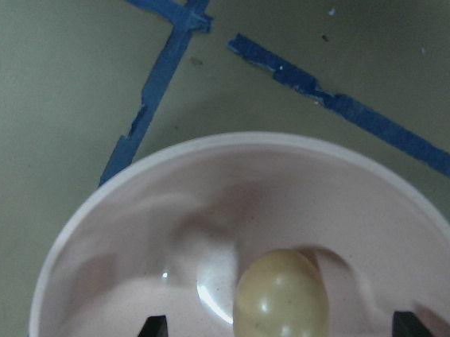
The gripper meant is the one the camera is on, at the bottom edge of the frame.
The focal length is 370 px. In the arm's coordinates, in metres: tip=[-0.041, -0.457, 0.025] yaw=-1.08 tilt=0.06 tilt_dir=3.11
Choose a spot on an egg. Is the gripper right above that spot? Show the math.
Egg: pixel (281, 311)
Going straight down, the gripper lands at: (277, 323)
Gap right in the picture ≈ 0.001 m
Gap up in the picture ≈ 0.011 m
Picture right, in the arm's axes = (cos(yaw), sin(yaw)) = (cos(-1.08), sin(-1.08)) = (0.471, -0.882)
Picture up, in the arm's axes = (-sin(yaw), cos(yaw)) = (0.882, 0.471)
Move = gap right × picture right + gap up × picture up = 0.001 × (0.471, -0.882) + 0.011 × (0.882, 0.471) = (0.010, 0.004) m
Target = tip + move = (-0.041, -0.457) + (0.010, 0.004) = (-0.031, -0.453) m
Distance to move = √(0.010² + 0.004²) = 0.011 m
Lined up (within 0.02 m)? 0.011 < 0.02, so yes
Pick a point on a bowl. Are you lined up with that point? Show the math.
Bowl: pixel (164, 240)
Going straight down, the gripper lands at: (277, 323)
Gap right in the picture ≈ -0.050 m
Gap up in the picture ≈ 0.036 m
Picture right, in the arm's axes = (cos(yaw), sin(yaw)) = (cos(-1.08), sin(-1.08)) = (0.471, -0.882)
Picture up, in the arm's axes = (-sin(yaw), cos(yaw)) = (0.882, 0.471)
Move = gap right × picture right + gap up × picture up = -0.050 × (0.471, -0.882) + 0.036 × (0.882, 0.471) = (0.008, 0.061) m
Target = tip + move = (-0.041, -0.457) + (0.008, 0.061) = (-0.033, -0.396) m
Distance to move = √(0.008² + 0.061²) = 0.062 m
Lined up (within 0.02 m)? 0.062 ≥ 0.02, so no
